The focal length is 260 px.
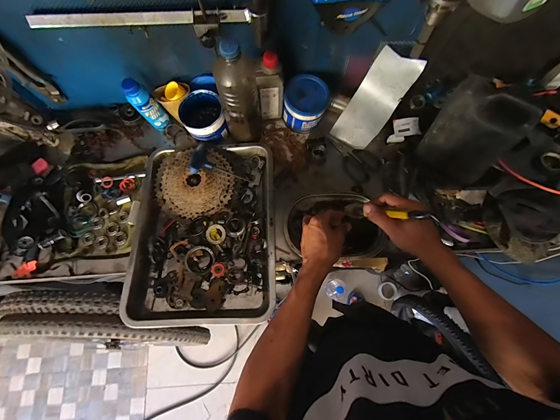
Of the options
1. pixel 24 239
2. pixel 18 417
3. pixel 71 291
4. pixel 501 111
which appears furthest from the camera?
pixel 18 417

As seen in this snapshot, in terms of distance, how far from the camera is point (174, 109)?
0.622 meters

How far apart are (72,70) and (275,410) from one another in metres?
0.766

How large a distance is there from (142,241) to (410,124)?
25.91 inches

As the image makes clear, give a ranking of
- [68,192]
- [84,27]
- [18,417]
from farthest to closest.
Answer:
1. [18,417]
2. [68,192]
3. [84,27]

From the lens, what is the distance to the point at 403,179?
0.623m

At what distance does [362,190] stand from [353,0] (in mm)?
356

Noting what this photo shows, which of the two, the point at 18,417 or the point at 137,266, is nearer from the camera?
the point at 137,266

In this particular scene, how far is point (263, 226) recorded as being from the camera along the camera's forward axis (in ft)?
1.871

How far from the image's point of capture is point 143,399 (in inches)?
49.23

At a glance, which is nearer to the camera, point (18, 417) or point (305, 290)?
point (305, 290)

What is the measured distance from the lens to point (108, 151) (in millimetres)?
666

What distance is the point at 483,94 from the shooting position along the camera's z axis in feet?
1.364

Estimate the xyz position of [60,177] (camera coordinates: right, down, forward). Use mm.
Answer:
(-532, -78, 638)

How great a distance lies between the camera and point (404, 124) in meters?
0.628

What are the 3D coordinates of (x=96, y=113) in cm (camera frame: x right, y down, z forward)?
(-47.9, -25.3, 68.8)

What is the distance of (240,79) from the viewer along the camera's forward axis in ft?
1.502

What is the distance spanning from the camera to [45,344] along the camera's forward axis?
1.309 metres

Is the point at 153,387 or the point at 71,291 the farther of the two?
the point at 153,387

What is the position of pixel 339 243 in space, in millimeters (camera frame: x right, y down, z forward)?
(107, 60, 472)

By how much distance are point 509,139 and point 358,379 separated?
1.462 ft

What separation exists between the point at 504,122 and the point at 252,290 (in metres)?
0.528

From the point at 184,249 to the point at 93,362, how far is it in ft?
4.008
